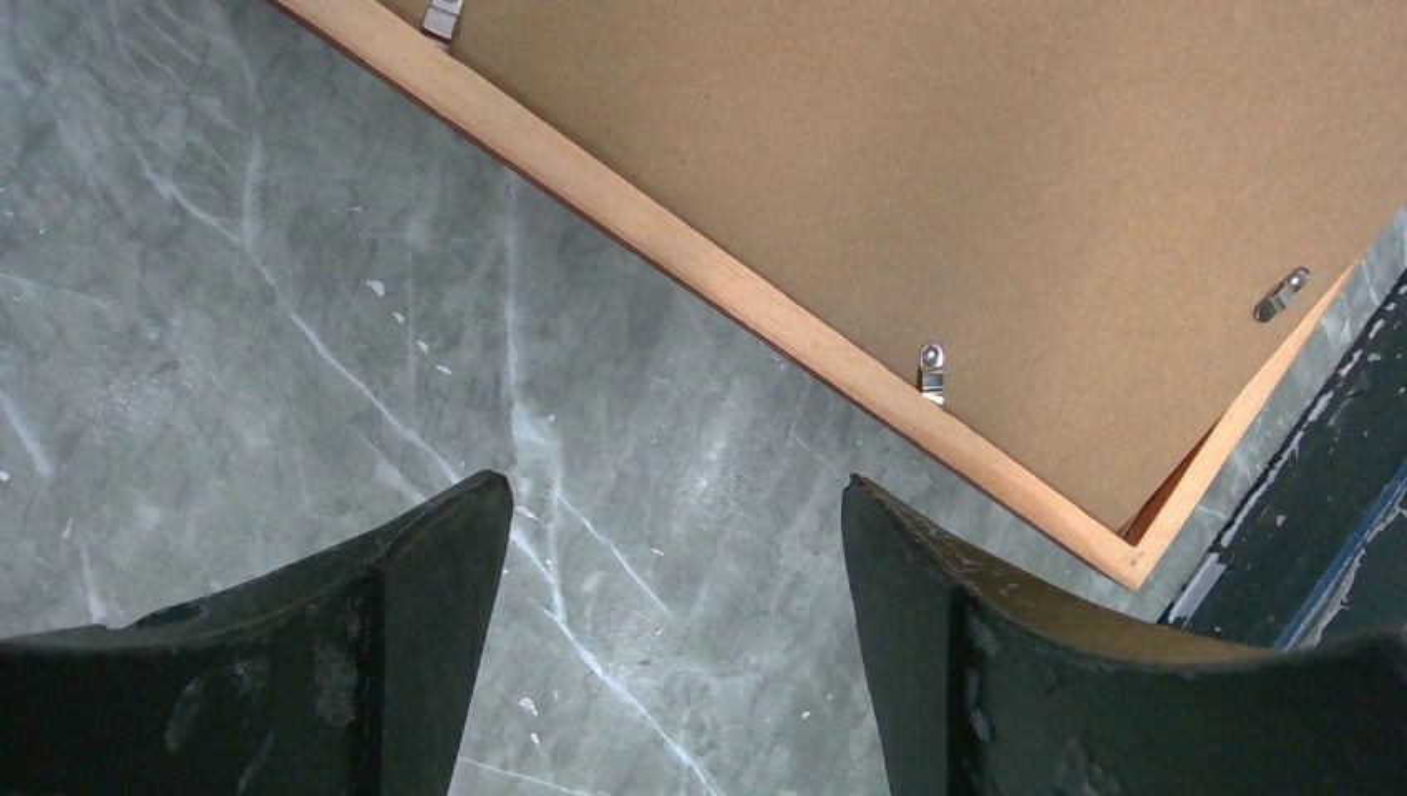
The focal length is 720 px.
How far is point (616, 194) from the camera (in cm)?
19.9
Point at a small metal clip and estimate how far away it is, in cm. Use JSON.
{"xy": [929, 357], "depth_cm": 24.1}
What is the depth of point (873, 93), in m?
0.22
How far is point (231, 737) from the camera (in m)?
0.06
